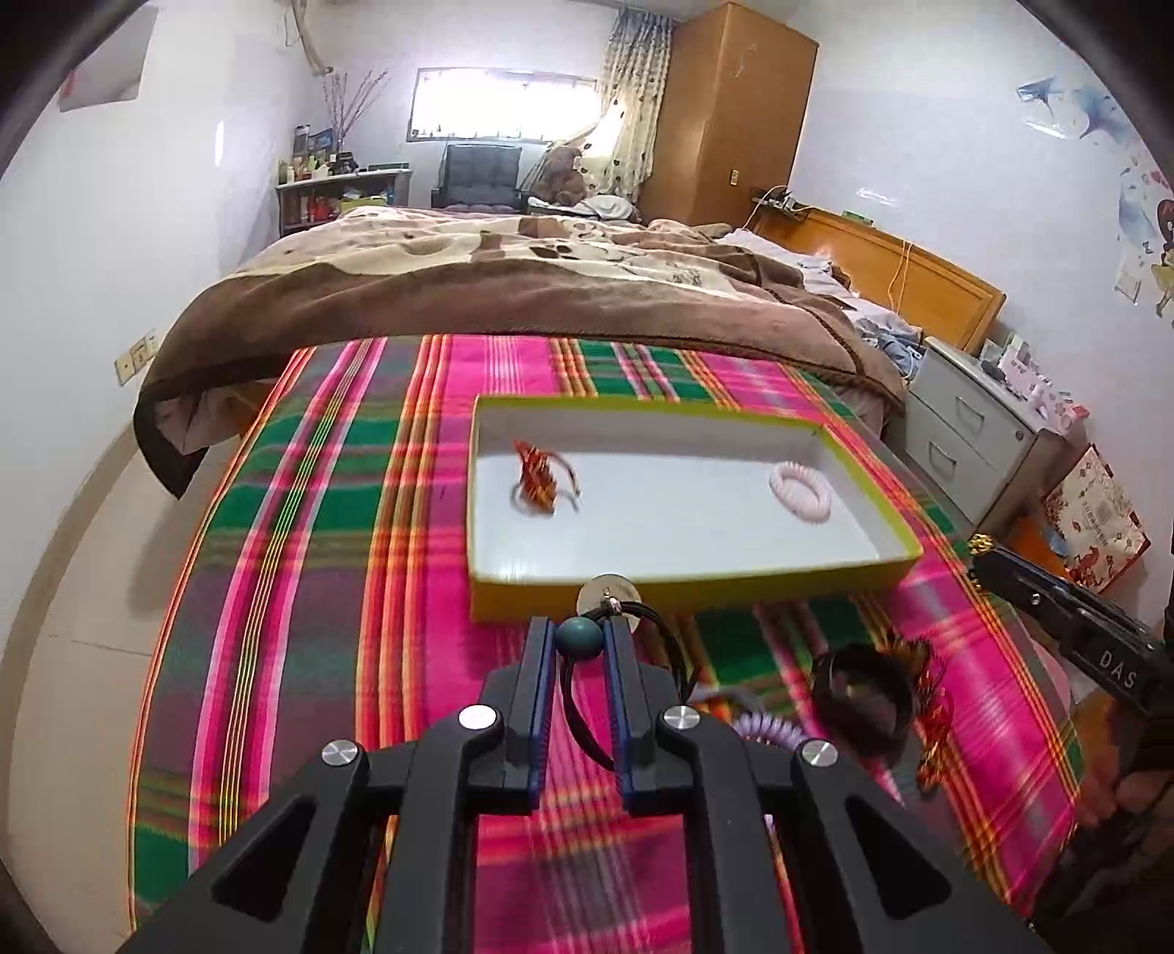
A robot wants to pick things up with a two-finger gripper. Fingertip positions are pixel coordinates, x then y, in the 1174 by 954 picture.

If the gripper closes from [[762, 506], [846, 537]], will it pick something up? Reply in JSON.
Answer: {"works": false, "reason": "slips"}

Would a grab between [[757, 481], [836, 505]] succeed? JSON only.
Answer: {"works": true}

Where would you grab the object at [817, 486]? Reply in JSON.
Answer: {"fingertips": [[756, 468], [840, 521]]}

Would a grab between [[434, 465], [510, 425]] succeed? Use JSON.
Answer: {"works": false, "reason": "misses"}

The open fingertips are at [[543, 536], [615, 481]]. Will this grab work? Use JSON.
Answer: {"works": false, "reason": "misses"}

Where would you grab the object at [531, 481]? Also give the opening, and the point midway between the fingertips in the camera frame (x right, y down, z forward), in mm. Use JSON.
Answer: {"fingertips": [[495, 478], [572, 483]], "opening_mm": 46, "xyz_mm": [-28, -19, 264]}

